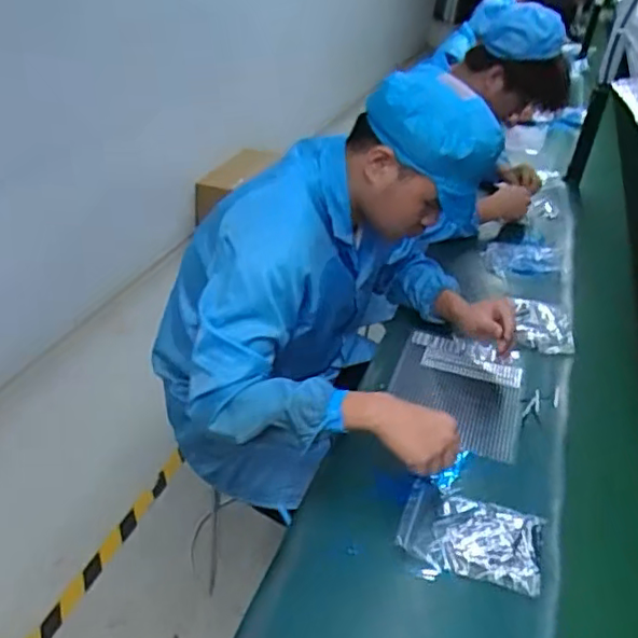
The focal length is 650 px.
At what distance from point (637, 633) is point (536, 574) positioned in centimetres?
14.4

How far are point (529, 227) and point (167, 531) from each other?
48.92 inches

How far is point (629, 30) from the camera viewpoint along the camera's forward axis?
1.731 meters

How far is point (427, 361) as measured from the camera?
3.956ft

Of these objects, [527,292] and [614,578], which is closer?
[614,578]

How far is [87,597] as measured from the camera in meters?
1.541

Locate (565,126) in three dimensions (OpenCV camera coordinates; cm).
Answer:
(90.0, -70.3, 236.6)

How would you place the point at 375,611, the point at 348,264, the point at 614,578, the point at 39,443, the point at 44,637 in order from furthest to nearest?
the point at 39,443 → the point at 44,637 → the point at 348,264 → the point at 614,578 → the point at 375,611

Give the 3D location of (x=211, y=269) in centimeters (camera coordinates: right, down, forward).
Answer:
(-16.4, -7.5, 99.0)

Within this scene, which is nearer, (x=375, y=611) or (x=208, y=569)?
(x=375, y=611)

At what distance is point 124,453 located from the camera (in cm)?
178.1

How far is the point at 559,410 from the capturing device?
1.103 meters

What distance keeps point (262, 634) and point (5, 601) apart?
40.04 inches

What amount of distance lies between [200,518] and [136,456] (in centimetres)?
26.5

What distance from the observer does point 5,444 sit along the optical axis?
5.458 feet

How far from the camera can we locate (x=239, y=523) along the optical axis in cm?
165.2

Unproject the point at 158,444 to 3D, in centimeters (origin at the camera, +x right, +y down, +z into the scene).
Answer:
(-44.9, 35.2, 181.6)

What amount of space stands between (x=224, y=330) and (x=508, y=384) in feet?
1.714

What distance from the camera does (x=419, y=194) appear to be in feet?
3.144

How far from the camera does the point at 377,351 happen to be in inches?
51.97

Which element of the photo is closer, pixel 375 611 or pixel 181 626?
pixel 375 611

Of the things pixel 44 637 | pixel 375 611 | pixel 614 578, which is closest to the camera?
pixel 375 611

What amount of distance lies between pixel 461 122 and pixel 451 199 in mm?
140
